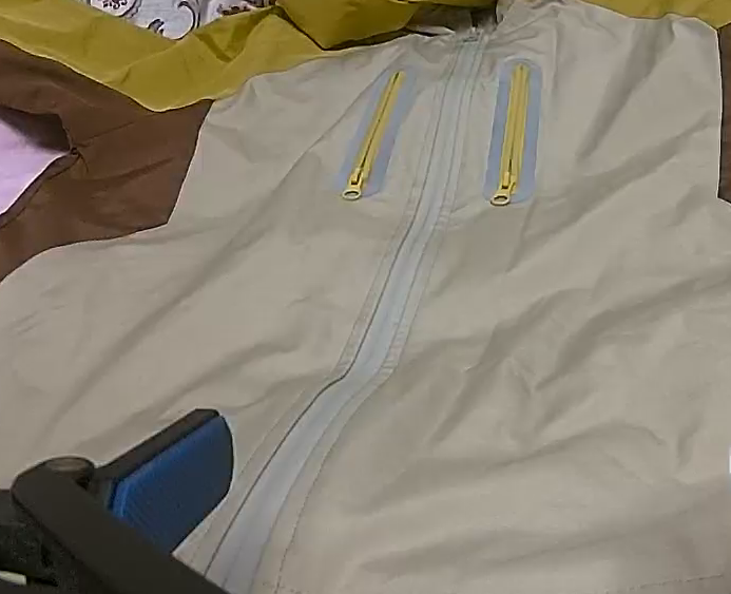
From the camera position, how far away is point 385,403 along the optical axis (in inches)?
11.37

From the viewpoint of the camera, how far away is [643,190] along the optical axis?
39.9 cm

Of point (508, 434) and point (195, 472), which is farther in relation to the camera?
point (508, 434)

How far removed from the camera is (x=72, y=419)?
0.961ft

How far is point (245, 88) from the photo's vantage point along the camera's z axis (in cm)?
58.8

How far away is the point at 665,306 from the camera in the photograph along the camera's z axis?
12.38 inches

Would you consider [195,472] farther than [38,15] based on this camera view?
No

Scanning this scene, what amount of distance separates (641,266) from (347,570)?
8.27 inches

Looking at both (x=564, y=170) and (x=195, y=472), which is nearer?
(x=195, y=472)

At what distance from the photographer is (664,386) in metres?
0.266

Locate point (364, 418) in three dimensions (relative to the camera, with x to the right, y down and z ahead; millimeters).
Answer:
(-1, 44, 282)

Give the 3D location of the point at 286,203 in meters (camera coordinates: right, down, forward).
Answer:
(-0.046, -0.054, 0.452)

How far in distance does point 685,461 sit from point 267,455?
14.0 cm

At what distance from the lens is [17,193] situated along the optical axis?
1.728 ft

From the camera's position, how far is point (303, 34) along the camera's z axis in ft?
2.174

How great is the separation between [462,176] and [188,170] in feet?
0.587

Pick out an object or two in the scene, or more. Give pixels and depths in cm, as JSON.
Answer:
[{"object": "jacket", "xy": [527, 301], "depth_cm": 35.3}]

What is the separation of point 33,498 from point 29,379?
260 mm
